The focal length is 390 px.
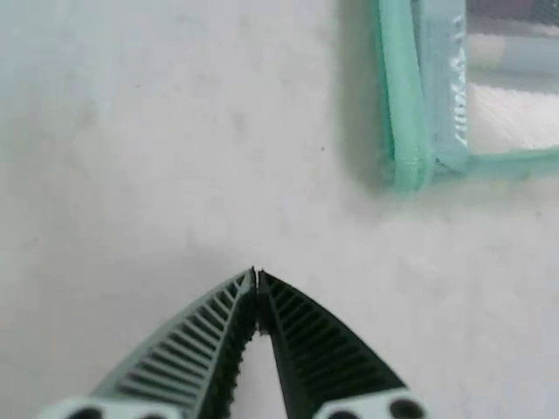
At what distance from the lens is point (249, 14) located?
0.185m

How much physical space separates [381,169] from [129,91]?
0.118m

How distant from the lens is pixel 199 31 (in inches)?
7.28

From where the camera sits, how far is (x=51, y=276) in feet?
0.541

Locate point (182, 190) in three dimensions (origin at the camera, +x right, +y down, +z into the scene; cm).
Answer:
(-4.2, -0.9, 16.9)

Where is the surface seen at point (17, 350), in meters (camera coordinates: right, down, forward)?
(-0.107, 0.057, 0.160)

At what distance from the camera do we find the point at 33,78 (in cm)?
18.5

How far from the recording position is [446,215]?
0.520ft

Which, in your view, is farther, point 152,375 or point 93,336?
point 93,336

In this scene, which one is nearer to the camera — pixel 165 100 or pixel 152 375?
pixel 152 375

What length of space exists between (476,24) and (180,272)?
0.165 meters

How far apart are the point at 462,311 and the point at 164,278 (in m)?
0.118

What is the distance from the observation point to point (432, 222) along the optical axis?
0.518 ft

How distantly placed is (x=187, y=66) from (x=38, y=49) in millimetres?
74

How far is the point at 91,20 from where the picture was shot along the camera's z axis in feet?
0.623

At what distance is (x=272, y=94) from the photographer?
17.6 cm

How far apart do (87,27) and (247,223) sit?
0.124 meters

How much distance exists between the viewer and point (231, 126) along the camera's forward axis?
17.4 centimetres

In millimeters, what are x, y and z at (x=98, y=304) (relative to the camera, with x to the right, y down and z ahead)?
(-74, 38, 161)

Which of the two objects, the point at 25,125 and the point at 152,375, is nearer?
the point at 152,375

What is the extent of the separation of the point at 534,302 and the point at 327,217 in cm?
8.5
